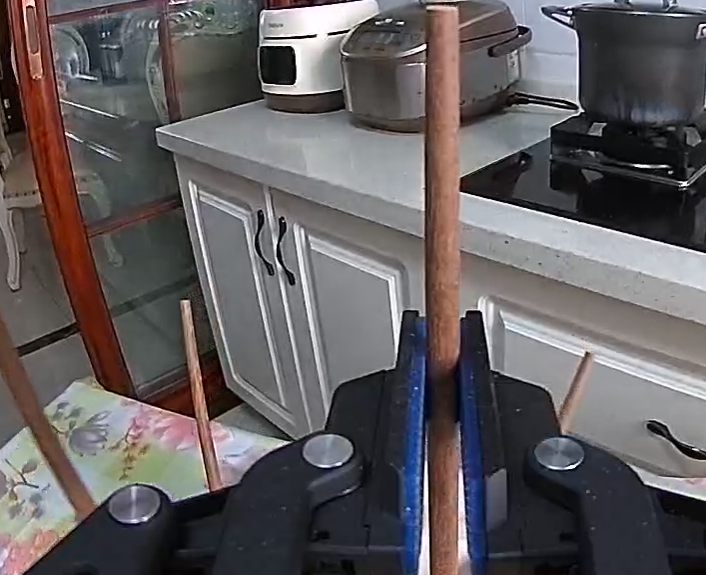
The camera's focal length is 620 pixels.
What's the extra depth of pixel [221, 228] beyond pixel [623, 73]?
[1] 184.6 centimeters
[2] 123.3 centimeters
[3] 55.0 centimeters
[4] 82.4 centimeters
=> 3
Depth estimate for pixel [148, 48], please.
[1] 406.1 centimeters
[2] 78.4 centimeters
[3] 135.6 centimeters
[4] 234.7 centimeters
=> 3
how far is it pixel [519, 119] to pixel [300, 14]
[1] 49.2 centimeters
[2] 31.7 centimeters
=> 1
